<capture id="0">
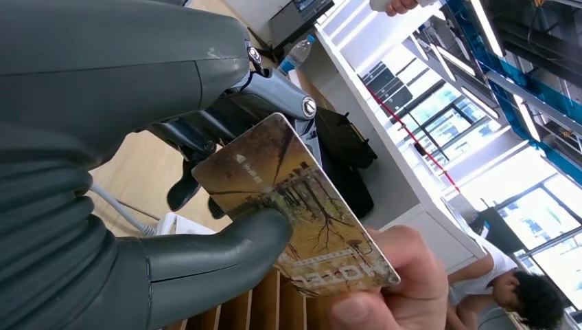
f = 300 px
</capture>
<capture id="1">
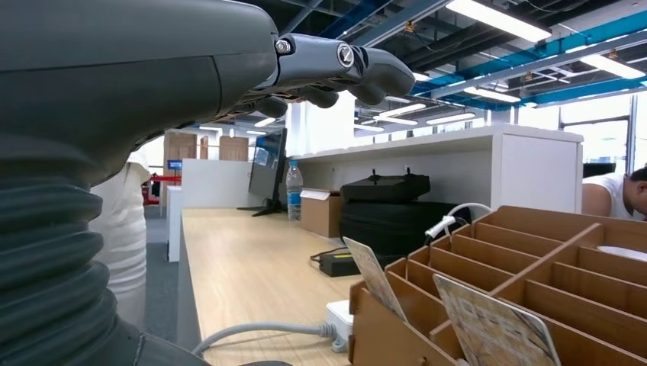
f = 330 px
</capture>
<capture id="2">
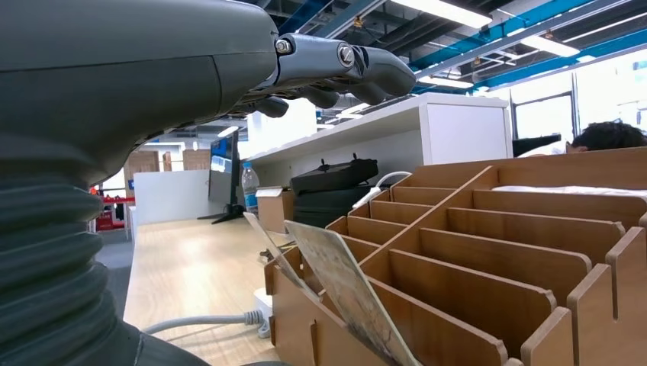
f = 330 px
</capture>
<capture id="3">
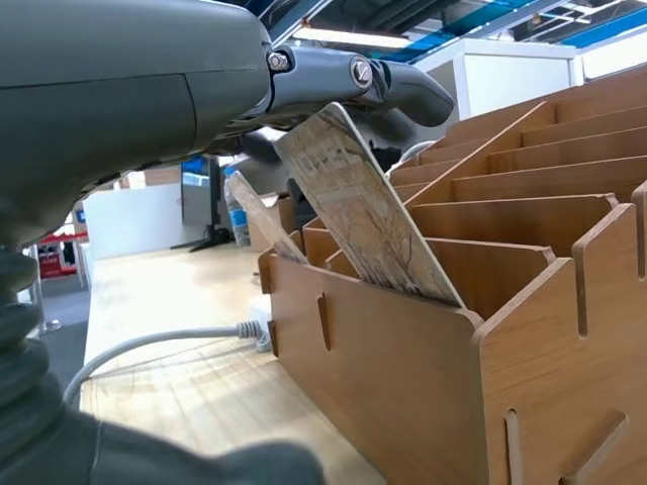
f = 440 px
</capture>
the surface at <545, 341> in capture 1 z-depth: 102 millimetres
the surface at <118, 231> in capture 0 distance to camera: 320 millimetres
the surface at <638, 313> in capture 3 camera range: 112 millimetres
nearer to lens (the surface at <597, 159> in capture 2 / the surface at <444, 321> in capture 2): The surface at <444, 321> in capture 2
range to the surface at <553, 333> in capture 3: 100 millimetres
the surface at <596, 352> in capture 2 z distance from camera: 110 millimetres
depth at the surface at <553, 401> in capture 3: 102 millimetres
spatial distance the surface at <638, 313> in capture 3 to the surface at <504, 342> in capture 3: 47 millimetres
